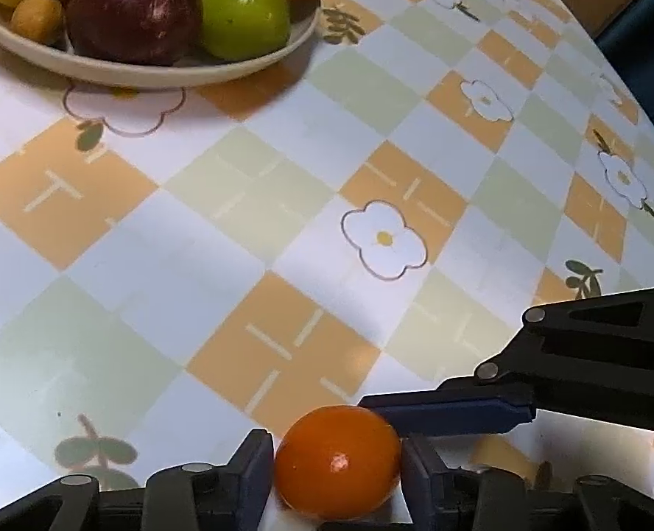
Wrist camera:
Operator: What's the camera depth reading for the beige plate located at column 139, row 74 (centimeters)? No need to be exact.
Robot: Somewhere near 20 cm.
Operator: With the small orange located at column 338, row 471 as zero, what's the depth of the spot at column 107, row 297 (centimeters)? No need to be exact.
Robot: It's 3 cm deeper.
Operator: Depth reading at the checked tablecloth located at column 51, row 258 (centimeters)? No need to be exact.
Robot: Maybe 18 cm.
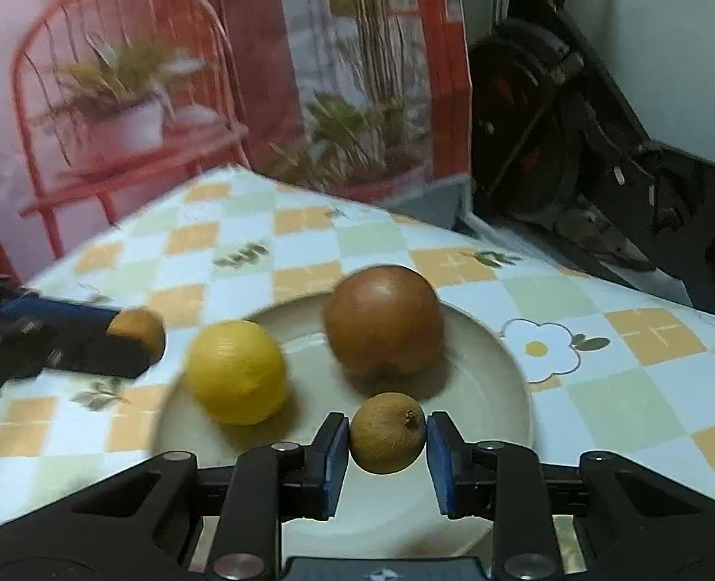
Operator: What's the camera depth reading for the small fuzzy brown fruit located at column 388, row 433 (centimeters)? No need to be exact.
Robot: Somewhere near 13 cm.
Operator: With the brown round fruit located at column 384, row 326 as zero, what's the depth of the spot at column 405, row 92 (centimeters)? No need to be exact.
Robot: It's 72 cm deeper.
Operator: Depth reading at the spot at column 159, row 433 (centimeters)? No need to be exact.
Robot: Maybe 24 cm.
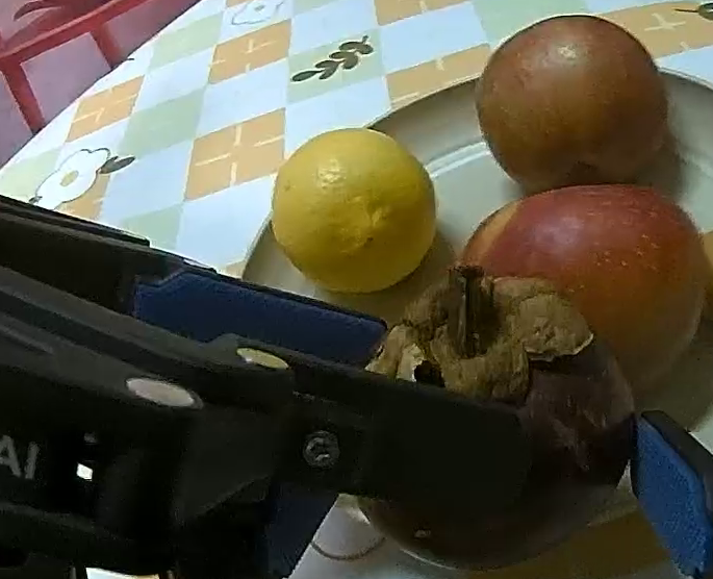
Operator: What's the camera depth reading for the spot at column 128, row 459 (centimeters)? No need to be exact.
Robot: Somewhere near 8 cm.
Operator: Depth reading at the spot at column 96, row 291 (centimeters)? No need to be exact.
Robot: Maybe 17 cm.
